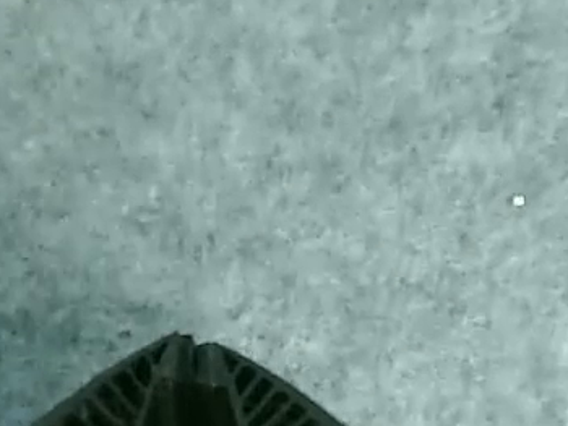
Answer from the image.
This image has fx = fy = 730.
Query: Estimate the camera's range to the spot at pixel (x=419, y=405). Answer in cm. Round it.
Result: 14 centimeters
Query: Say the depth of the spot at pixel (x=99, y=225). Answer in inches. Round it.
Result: 5 inches
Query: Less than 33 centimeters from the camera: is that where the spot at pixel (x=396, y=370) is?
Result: Yep
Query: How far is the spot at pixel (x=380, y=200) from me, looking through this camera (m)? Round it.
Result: 0.14 meters
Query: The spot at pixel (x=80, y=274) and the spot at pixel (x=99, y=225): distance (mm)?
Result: 10 millimeters
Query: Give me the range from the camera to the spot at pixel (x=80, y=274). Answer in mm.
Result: 134 millimeters
